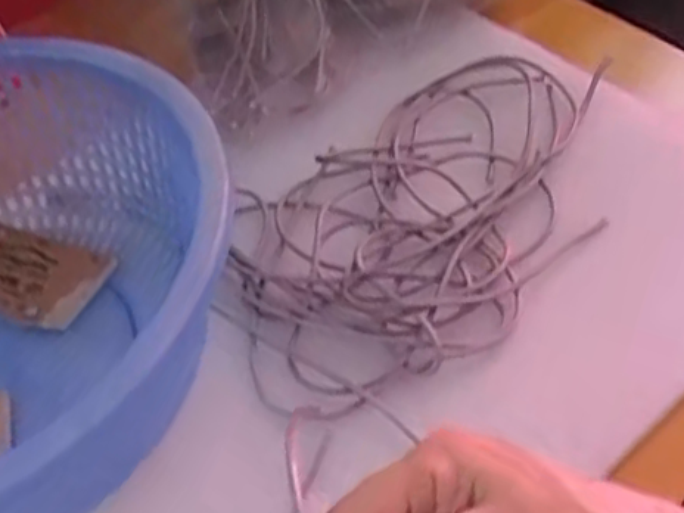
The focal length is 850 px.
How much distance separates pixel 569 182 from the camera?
0.494m

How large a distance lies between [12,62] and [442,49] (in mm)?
277

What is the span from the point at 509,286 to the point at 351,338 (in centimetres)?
8.9

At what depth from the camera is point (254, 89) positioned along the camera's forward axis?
0.578 m

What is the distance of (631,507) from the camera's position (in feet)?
0.897

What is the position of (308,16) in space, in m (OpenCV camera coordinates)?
(-0.023, -0.168, 0.598)

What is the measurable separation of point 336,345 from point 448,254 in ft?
0.275

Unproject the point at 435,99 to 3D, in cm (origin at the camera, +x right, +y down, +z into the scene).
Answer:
(6.2, -10.3, 55.9)

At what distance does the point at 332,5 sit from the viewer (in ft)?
1.974

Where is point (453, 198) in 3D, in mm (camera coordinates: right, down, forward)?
(65, -34, 492)

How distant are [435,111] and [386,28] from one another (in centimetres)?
9.0

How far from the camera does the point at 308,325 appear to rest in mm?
456

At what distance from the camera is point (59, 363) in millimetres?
466

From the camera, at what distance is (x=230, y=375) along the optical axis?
0.444m

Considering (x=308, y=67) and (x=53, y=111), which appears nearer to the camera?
(x=53, y=111)

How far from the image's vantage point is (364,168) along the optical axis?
1.679ft

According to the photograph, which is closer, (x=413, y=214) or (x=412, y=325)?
(x=412, y=325)

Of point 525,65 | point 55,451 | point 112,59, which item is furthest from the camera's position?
point 525,65

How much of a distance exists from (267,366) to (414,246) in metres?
0.107

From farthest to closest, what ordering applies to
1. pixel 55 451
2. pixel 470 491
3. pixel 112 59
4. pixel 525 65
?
pixel 525 65 → pixel 112 59 → pixel 55 451 → pixel 470 491

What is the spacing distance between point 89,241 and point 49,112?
8.1 centimetres

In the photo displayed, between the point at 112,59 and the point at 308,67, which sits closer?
the point at 112,59

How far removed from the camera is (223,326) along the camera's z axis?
46.2 centimetres
